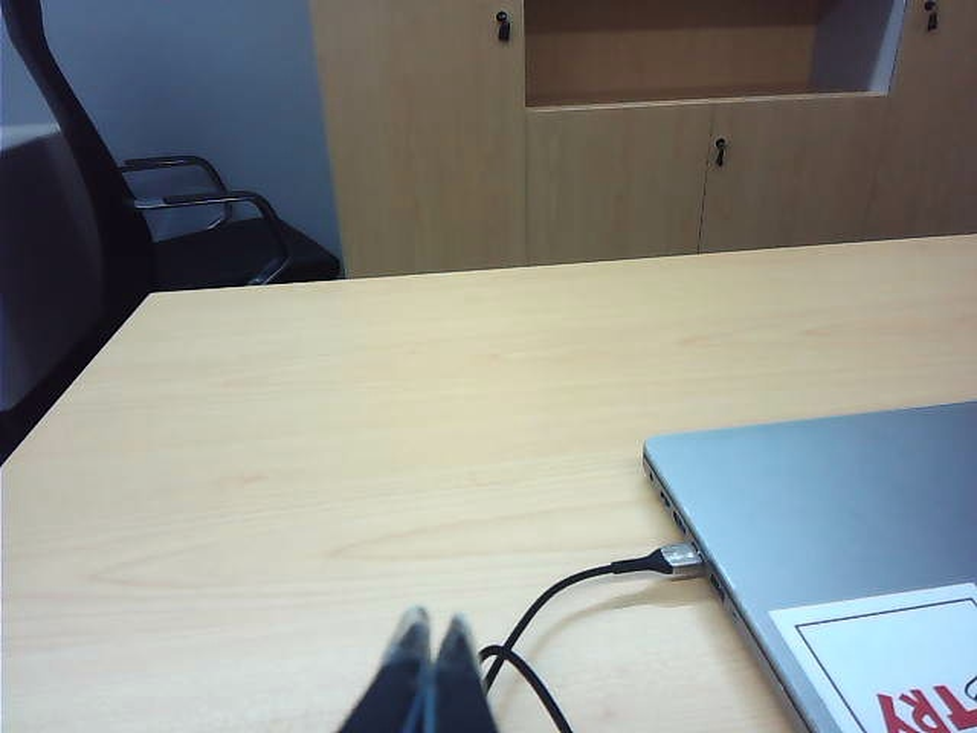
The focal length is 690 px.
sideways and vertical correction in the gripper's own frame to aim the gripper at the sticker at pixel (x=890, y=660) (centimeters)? 15.1 right; 13.9 down
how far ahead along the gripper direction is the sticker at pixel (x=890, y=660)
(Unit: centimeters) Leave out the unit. 10.9
